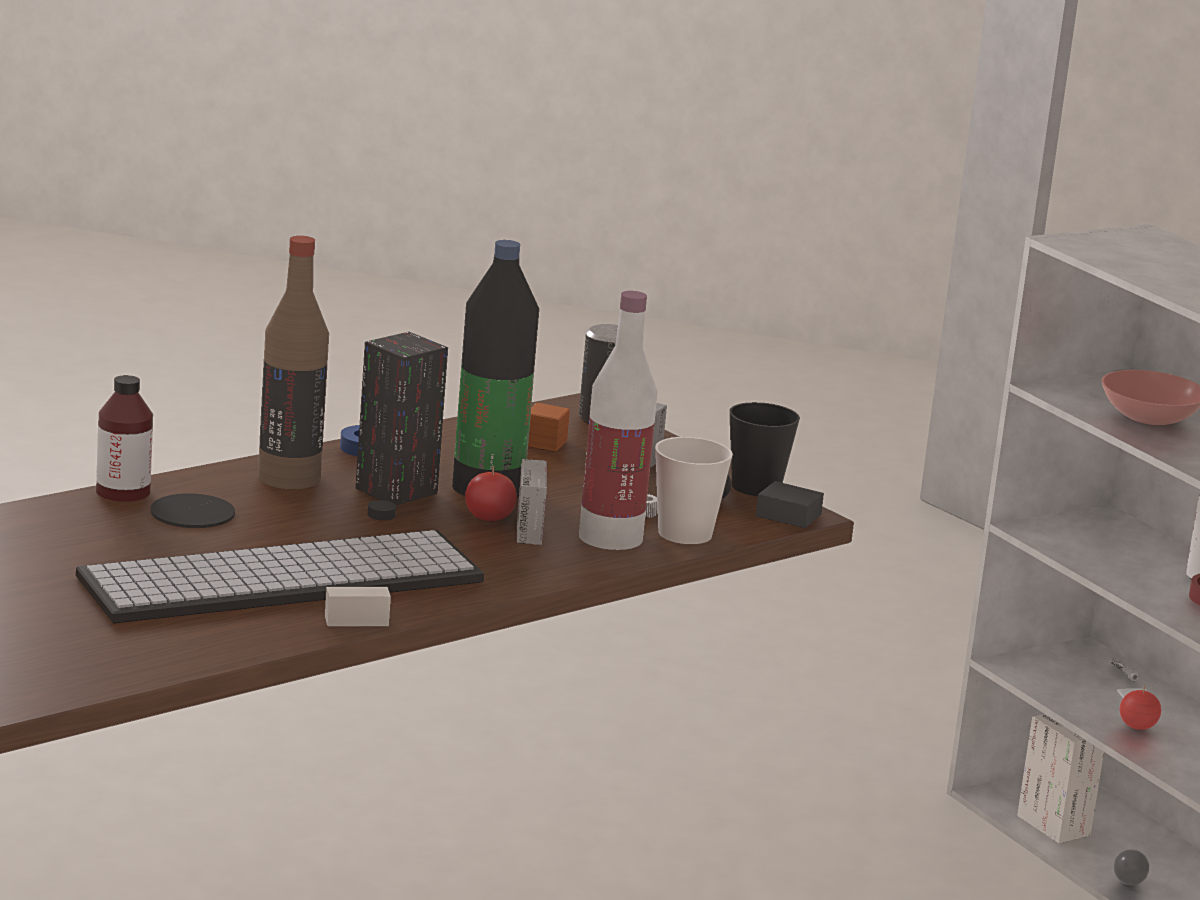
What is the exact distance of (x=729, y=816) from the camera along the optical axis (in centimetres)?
465.7

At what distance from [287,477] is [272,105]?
3532 mm

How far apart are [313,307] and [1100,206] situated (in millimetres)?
3425

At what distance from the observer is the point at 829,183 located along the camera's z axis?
677.5cm

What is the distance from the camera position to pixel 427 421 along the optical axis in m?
3.59

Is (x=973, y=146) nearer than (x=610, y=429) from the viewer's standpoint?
No

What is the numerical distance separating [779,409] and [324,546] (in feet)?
2.15

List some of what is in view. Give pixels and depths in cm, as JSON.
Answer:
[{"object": "bottle", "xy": [294, 379], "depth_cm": 357.0}, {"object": "coaster", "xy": [192, 510], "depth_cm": 351.7}]

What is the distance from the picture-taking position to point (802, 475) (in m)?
6.09

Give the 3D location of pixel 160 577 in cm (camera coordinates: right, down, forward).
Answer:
(-48.0, 13.9, 329.4)

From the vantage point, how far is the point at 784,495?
3.66 m

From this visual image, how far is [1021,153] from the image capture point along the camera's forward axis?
565.7 cm

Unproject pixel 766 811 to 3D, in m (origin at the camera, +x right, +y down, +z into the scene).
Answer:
(0.258, 0.561, 4.684)

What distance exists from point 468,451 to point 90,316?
3.17 metres

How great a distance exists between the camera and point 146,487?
3.55 metres

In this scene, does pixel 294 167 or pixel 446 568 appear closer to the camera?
pixel 446 568

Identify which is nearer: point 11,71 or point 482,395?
point 482,395

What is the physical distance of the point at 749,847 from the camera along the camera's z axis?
14.983ft
